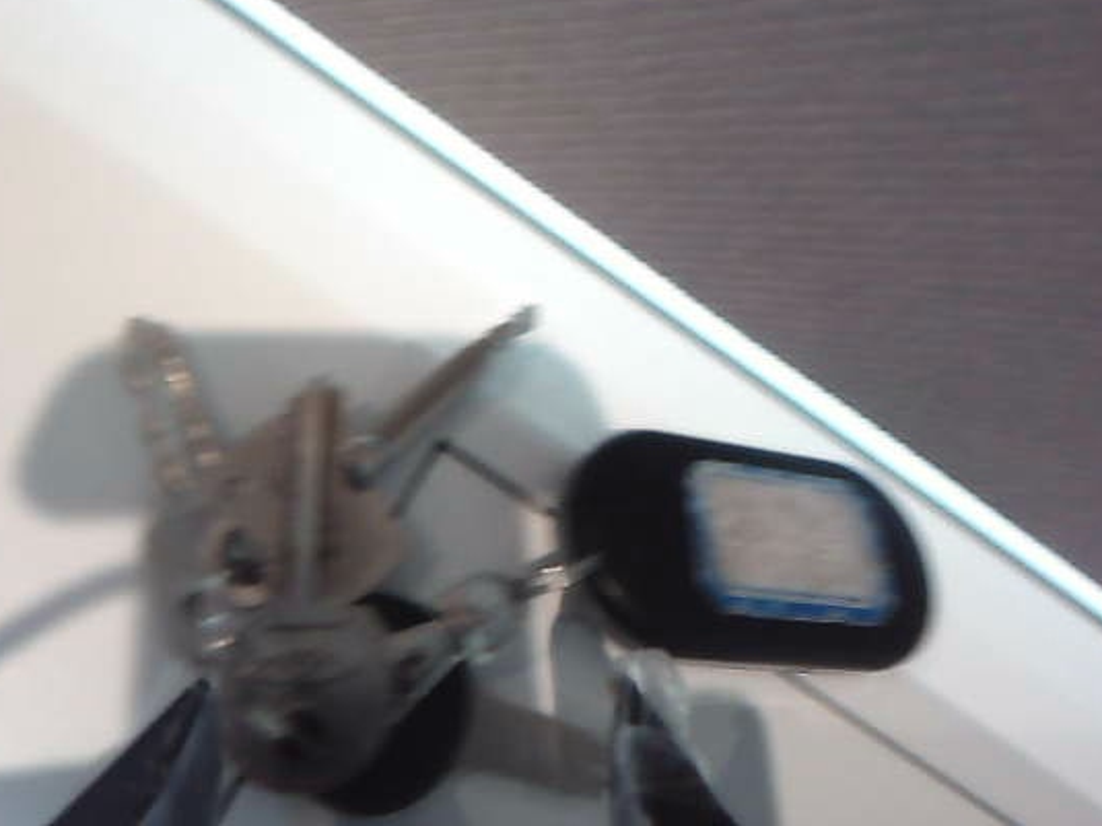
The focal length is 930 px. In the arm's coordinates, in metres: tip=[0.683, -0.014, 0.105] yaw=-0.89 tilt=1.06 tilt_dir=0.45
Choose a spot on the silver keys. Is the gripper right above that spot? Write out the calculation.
Silver keys: at (303, 520)
Spot straight below the gripper: (356, 711)
Gap right in the picture ≈ -0.008 m
Gap up in the picture ≈ 0.027 m
Picture right, in the arm's axes = (cos(yaw), sin(yaw)) = (cos(-0.89), sin(-0.89)) = (0.629, -0.777)
Picture up, in the arm's axes = (-sin(yaw), cos(yaw)) = (0.777, 0.629)
Move = gap right × picture right + gap up × picture up = -0.008 × (0.629, -0.777) + 0.027 × (0.777, 0.629) = (0.016, 0.023) m
Target = tip + move = (0.683, -0.014) + (0.016, 0.023) = (0.699, 0.009) m
Length of the move = √(0.016² + 0.023²) = 0.028 m
Lined up (within 0.02 m)? 0.028 ≥ 0.02, so no
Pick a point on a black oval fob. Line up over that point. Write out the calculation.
Black oval fob: at (756, 548)
Spot straight below the gripper: (356, 711)
Gap right in the picture ≈ 0.062 m
Gap up in the picture ≈ 0.028 m
Picture right, in the arm's axes = (cos(yaw), sin(yaw)) = (cos(-0.89), sin(-0.89)) = (0.629, -0.777)
Picture up, in the arm's axes = (-sin(yaw), cos(yaw)) = (0.777, 0.629)
Move = gap right × picture right + gap up × picture up = 0.062 × (0.629, -0.777) + 0.028 × (0.777, 0.629) = (0.061, -0.031) m
Target = tip + move = (0.683, -0.014) + (0.061, -0.031) = (0.744, -0.045) m
Length of the move = √(0.061² + (-0.031)²) = 0.068 m
Lined up before the move (within 0.02 m)? 0.068 ≥ 0.02, so no
